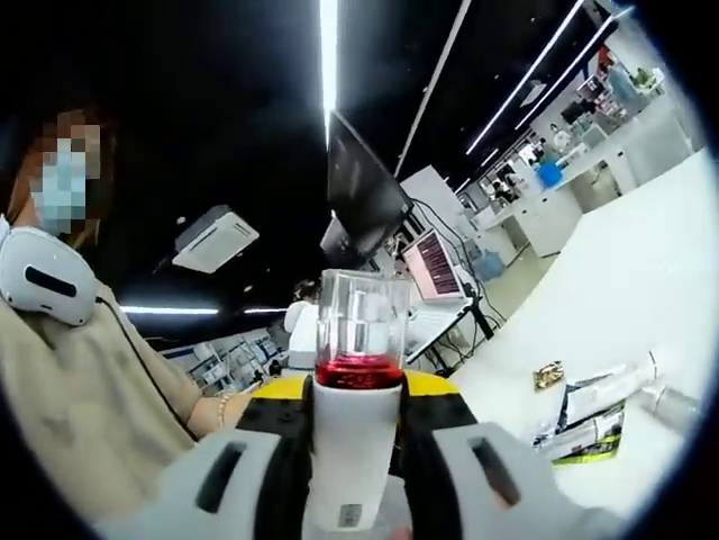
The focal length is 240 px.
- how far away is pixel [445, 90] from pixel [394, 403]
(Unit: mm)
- roughly 3826 millimetres
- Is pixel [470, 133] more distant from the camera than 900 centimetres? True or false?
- false
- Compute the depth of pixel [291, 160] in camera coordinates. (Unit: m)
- roughly 2.422 metres
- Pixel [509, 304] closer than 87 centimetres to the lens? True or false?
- false
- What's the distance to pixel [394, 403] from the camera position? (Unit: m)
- roughly 0.090 metres
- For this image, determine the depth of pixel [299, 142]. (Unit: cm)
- roughly 223.0 centimetres
